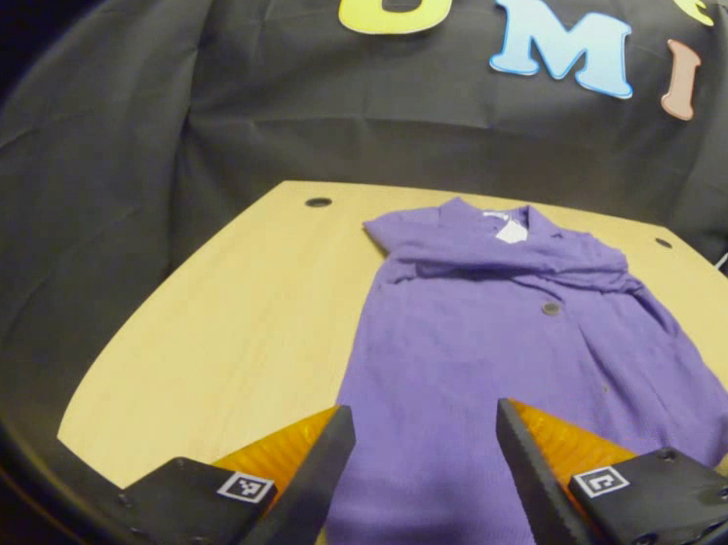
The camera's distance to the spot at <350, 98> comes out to 68 centimetres.
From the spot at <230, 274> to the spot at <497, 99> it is 70 centimetres.
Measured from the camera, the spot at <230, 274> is 43 centimetres away.
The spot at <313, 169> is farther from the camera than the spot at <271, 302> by 46 centimetres.
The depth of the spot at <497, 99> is 58 centimetres.
